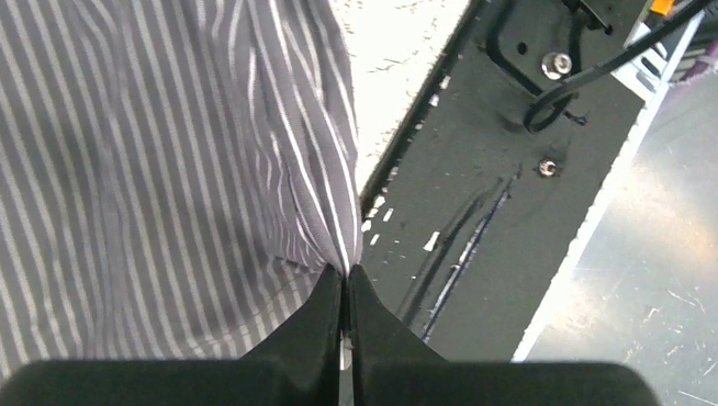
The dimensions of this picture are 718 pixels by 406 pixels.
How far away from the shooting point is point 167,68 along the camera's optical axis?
0.177 m

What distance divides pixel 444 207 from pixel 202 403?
0.220 meters

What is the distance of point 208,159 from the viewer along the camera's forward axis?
18.3cm

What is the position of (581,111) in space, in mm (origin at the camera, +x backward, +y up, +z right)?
(-262, 51, 123)

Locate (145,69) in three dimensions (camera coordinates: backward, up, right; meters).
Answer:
(-0.177, 0.050, -0.080)

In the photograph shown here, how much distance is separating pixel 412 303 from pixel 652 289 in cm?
17.0

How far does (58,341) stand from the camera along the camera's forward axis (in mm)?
184

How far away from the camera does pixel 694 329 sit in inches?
12.57

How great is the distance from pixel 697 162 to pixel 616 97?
0.083 m

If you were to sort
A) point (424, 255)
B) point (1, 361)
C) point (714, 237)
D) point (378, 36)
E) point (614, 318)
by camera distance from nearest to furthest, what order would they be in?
point (1, 361)
point (378, 36)
point (424, 255)
point (614, 318)
point (714, 237)

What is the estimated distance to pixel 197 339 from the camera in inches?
7.50

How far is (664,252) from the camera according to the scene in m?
0.300

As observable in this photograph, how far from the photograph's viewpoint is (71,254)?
18.5 centimetres

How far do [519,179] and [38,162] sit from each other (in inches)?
8.80

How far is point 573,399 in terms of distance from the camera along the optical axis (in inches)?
1.26

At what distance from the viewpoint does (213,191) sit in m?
0.185

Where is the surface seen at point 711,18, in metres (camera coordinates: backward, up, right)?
(-0.290, 0.113, 0.217)

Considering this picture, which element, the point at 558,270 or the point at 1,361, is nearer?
the point at 1,361

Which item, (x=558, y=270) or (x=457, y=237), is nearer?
(x=457, y=237)

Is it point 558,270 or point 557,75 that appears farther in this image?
point 558,270

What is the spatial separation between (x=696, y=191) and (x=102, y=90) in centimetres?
34.0

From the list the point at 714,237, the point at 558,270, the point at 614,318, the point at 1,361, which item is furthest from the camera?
the point at 714,237

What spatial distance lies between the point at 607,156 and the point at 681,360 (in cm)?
16.2
